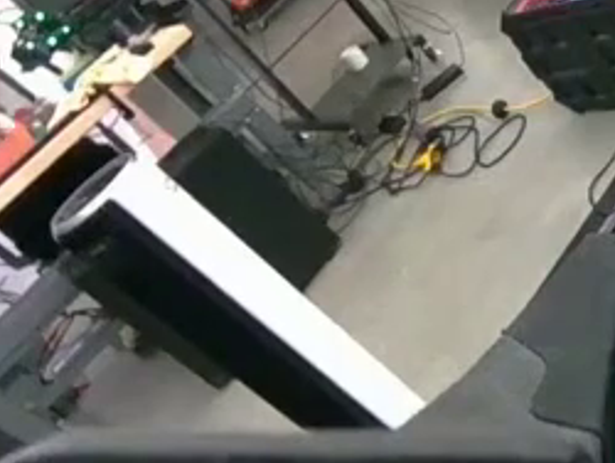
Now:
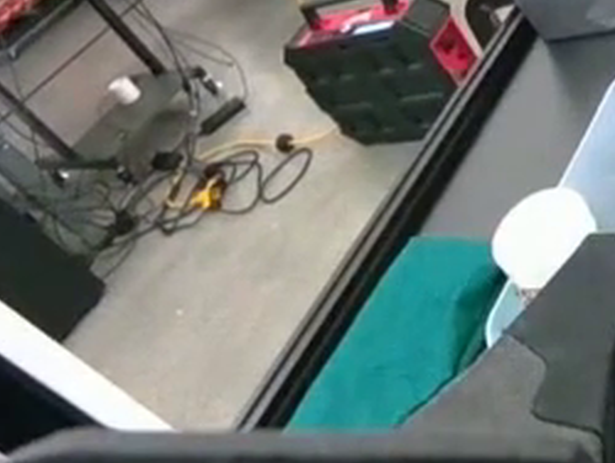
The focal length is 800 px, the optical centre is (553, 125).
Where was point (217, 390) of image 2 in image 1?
[443, 345]
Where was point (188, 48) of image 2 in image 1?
[410, 17]
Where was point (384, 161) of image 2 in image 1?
[600, 128]
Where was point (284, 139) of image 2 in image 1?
[499, 105]
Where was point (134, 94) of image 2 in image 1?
[362, 61]
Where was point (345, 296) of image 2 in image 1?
hidden
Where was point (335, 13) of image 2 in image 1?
out of view
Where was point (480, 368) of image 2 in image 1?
on the gripper
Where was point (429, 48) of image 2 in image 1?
out of view
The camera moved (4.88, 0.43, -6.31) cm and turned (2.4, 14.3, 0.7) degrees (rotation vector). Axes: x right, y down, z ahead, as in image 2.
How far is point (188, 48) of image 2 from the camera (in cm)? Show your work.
Match in image 1: (410, 17)
Lens distortion: small
Without the rotation = (410, 17) rotated by (-2.4, -14.3, -0.7) degrees = (190, 47)
Parallax in x = 190 - 188 = 2 px, too small to triangulate
Estimated depth ≈ 395.3 cm
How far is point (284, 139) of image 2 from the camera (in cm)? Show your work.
Match in image 1: (499, 105)
Lens distortion: small
Without the rotation = (499, 105) rotated by (-2.4, -14.3, -0.7) degrees = (291, 140)
Parallax in x = 291 - 284 = 7 px, too small to triangulate
Estimated depth ≈ 279.9 cm
